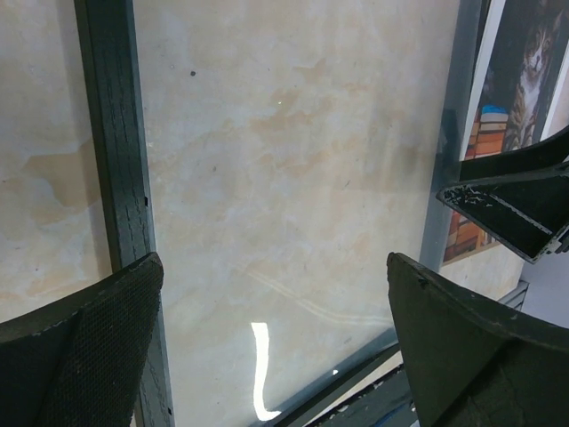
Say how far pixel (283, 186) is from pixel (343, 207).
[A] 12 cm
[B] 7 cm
[B]
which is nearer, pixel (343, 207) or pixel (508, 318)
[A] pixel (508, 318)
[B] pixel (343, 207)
[A]
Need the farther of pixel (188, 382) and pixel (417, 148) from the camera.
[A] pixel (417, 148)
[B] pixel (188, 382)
[A]
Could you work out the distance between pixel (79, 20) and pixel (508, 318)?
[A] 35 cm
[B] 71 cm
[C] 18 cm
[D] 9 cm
[C]
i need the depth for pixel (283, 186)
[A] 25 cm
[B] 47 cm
[A]
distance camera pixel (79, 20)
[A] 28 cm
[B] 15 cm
[B]
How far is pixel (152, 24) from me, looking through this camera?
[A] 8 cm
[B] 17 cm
[B]
